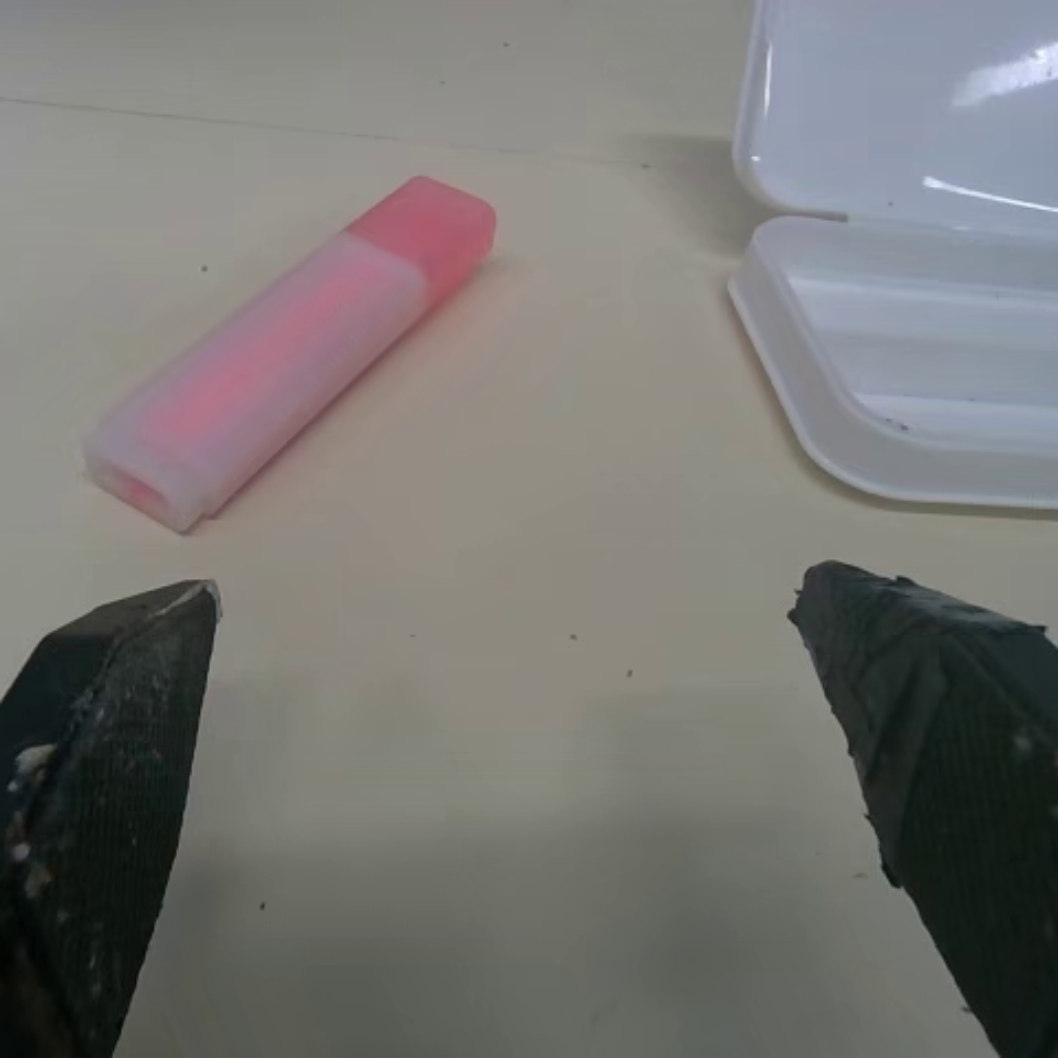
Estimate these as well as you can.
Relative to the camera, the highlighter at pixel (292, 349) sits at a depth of 169 millimeters.
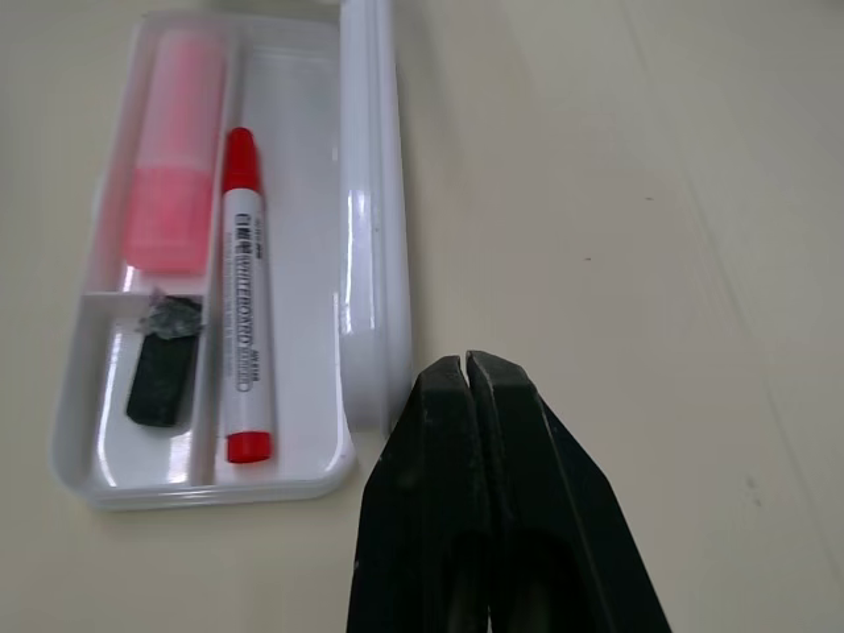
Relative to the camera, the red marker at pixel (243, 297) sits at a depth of 172 millimeters.
